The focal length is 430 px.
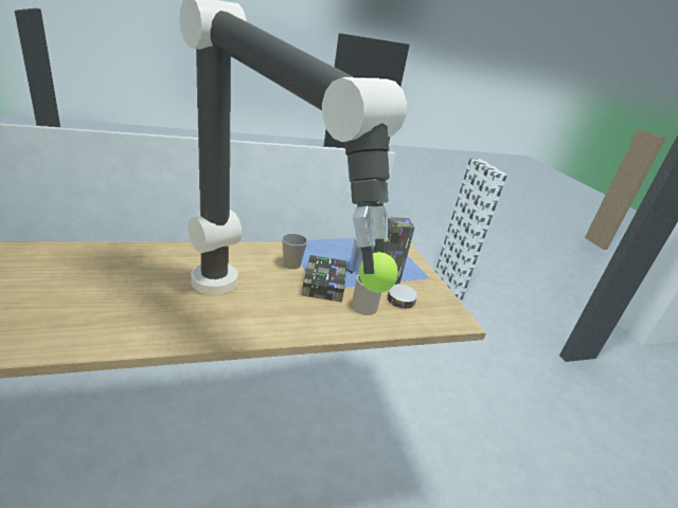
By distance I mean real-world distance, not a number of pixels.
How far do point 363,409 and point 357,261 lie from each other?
863 mm

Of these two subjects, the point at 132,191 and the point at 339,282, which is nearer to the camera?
the point at 339,282

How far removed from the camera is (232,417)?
1753 mm

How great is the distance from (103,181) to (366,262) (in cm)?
125.3

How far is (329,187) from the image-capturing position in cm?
177.4

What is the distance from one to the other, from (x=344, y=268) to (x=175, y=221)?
782 millimetres

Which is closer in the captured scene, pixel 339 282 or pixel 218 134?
pixel 218 134

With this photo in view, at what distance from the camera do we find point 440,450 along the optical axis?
1766mm

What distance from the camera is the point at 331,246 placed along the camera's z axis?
1499 mm

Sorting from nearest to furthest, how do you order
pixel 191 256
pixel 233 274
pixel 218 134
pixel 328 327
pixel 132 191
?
1. pixel 218 134
2. pixel 328 327
3. pixel 233 274
4. pixel 191 256
5. pixel 132 191

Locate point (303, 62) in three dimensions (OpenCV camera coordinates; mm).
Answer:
(-61, -329, 731)

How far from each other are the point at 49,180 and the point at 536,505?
7.019ft

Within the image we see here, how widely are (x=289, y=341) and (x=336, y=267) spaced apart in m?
0.32

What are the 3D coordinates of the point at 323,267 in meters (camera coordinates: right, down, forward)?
(-0.046, 0.040, 1.275)

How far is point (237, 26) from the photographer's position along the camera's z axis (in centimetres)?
81.6

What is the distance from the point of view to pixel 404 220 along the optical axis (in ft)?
4.14

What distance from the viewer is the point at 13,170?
4.692ft

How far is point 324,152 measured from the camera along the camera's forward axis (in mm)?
1690

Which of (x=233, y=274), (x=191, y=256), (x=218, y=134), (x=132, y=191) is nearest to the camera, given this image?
(x=218, y=134)

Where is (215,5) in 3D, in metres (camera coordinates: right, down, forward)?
(-0.248, -0.500, 0.855)

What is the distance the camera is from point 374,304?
1167 mm

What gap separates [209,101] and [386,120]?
459 millimetres

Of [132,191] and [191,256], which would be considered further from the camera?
[132,191]
